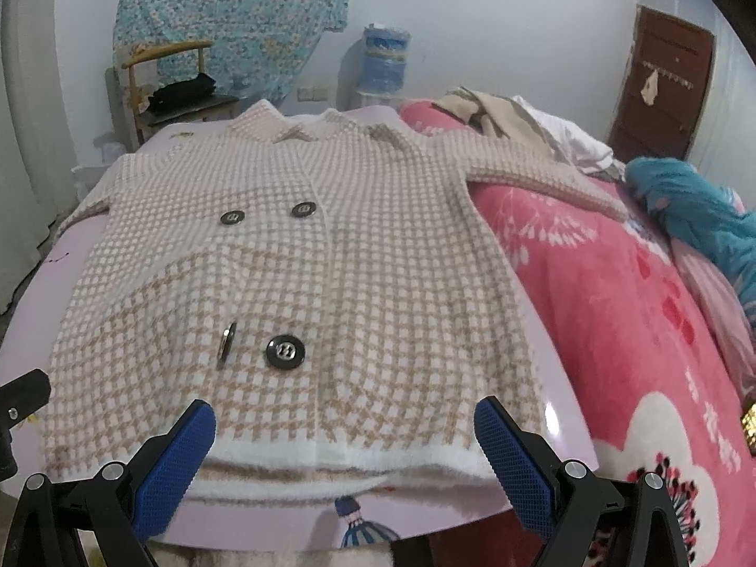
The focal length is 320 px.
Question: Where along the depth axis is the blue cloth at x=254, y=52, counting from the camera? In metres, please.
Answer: 1.244 m

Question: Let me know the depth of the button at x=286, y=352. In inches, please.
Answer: 8.4 in

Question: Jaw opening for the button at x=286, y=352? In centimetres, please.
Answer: 2.7 cm

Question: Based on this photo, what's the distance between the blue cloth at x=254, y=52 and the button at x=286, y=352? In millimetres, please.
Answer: 1810 mm

